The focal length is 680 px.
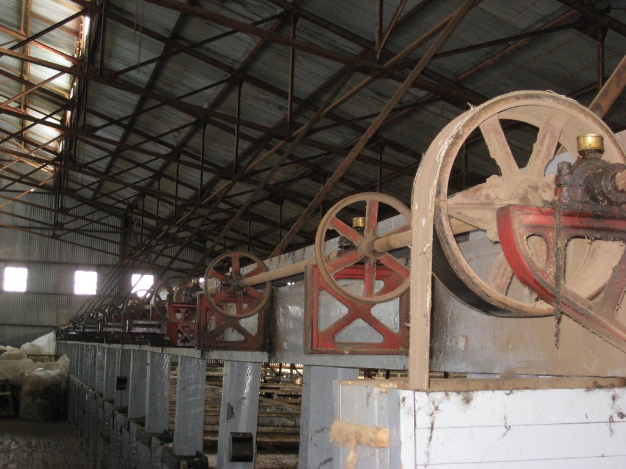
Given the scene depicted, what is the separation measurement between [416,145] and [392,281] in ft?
30.7

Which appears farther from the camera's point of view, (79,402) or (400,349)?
(79,402)

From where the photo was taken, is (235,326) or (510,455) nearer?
(510,455)

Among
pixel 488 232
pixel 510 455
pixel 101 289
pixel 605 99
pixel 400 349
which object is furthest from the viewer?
pixel 101 289

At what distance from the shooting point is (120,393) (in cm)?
1530

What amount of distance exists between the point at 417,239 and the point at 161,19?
36.5 ft

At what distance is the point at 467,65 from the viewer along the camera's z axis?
10164mm

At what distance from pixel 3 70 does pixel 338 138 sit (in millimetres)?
10056

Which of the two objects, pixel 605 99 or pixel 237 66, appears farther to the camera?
pixel 237 66

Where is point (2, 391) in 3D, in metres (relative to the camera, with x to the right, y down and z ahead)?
(-10.19, 5.15, 22.25)

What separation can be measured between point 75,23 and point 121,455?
915 cm

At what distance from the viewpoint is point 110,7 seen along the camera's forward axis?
40.3 ft

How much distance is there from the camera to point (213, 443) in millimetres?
11234

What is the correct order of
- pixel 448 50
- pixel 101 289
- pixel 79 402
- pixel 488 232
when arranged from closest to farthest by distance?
1. pixel 488 232
2. pixel 448 50
3. pixel 79 402
4. pixel 101 289

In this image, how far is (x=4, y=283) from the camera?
97.7ft

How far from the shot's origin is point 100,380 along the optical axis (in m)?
18.9

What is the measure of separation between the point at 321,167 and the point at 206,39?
5252 mm

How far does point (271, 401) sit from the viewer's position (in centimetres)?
1341

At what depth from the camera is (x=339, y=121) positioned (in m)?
12.7

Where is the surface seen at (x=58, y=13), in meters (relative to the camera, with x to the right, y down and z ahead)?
(-5.40, -4.71, 14.40)

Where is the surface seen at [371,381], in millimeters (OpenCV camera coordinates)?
(181, 453, 2080)

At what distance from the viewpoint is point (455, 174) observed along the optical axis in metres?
14.0

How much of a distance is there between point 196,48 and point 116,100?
5.03m
